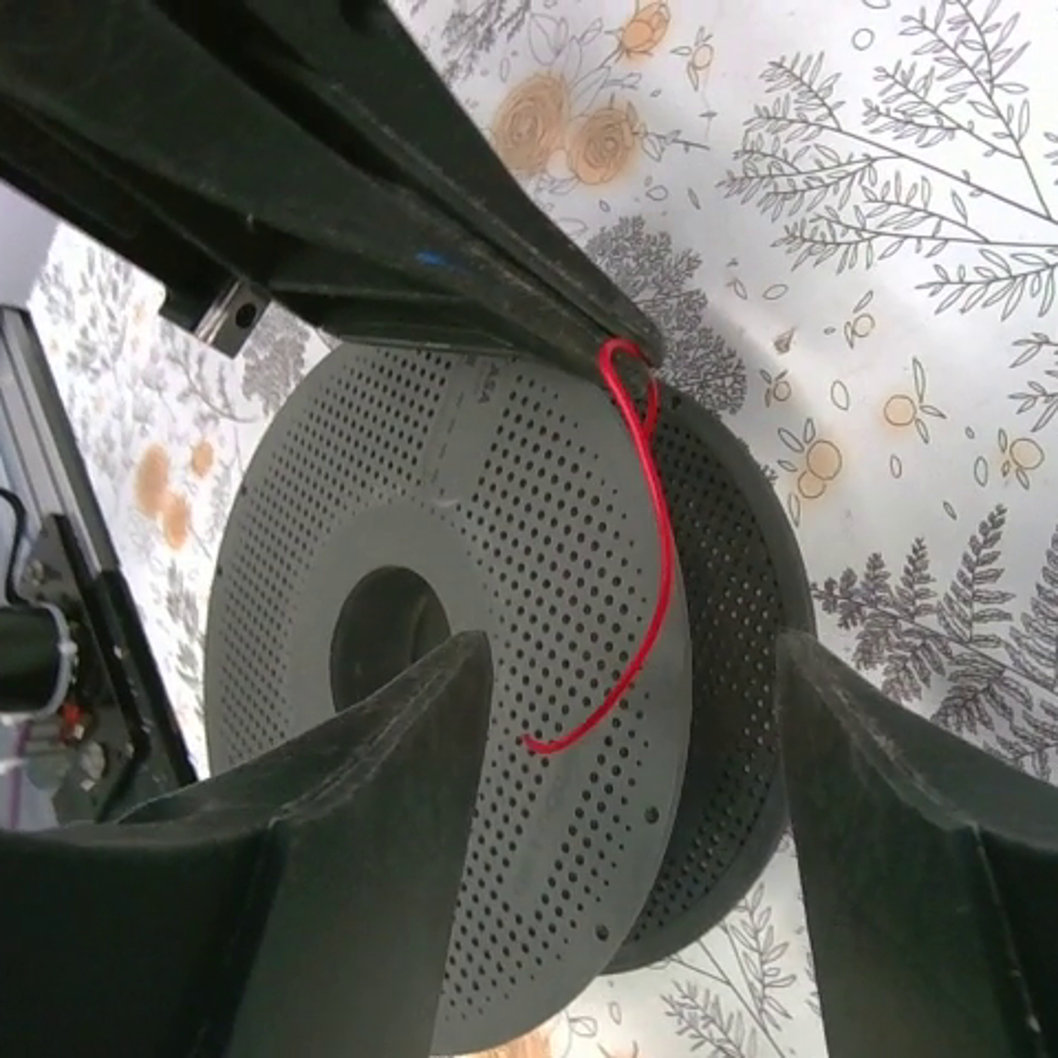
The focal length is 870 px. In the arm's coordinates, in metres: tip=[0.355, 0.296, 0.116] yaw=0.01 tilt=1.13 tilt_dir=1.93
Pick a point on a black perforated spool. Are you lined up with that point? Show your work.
Black perforated spool: pixel (743, 571)
Where the gripper would land if lowered vertically: (855, 656)
Gap right in the picture ≈ -0.031 m
Gap up in the picture ≈ 0.023 m
Picture right, in the arm's axes = (cos(yaw), sin(yaw)) = (cos(0.01), sin(0.01)) = (1.000, 0.010)
Picture up, in the arm's axes = (-sin(yaw), cos(yaw)) = (-0.010, 1.000)
Move = gap right × picture right + gap up × picture up = -0.031 × (1.000, 0.010) + 0.023 × (-0.010, 1.000) = (-0.031, 0.023) m
Goal = tip + move = (0.355, 0.296) + (-0.031, 0.023) = (0.324, 0.319) m
Distance to move = √((-0.031)² + 0.023²) = 0.039 m
Lined up (within 0.02 m)? 0.039 ≥ 0.02, so no
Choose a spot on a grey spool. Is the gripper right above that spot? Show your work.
Grey spool: pixel (430, 494)
Where the gripper would land if lowered vertically: (855, 656)
Gap right in the picture ≈ -0.089 m
Gap up in the picture ≈ 0.042 m
Picture right, in the arm's axes = (cos(yaw), sin(yaw)) = (cos(0.01), sin(0.01)) = (1.000, 0.010)
Picture up, in the arm's axes = (-sin(yaw), cos(yaw)) = (-0.010, 1.000)
Move = gap right × picture right + gap up × picture up = -0.089 × (1.000, 0.010) + 0.042 × (-0.010, 1.000) = (-0.089, 0.041) m
Goal = tip + move = (0.355, 0.296) + (-0.089, 0.041) = (0.266, 0.337) m
Distance to move = √((-0.089)² + 0.041²) = 0.098 m
Lined up (within 0.02 m)? 0.098 ≥ 0.02, so no
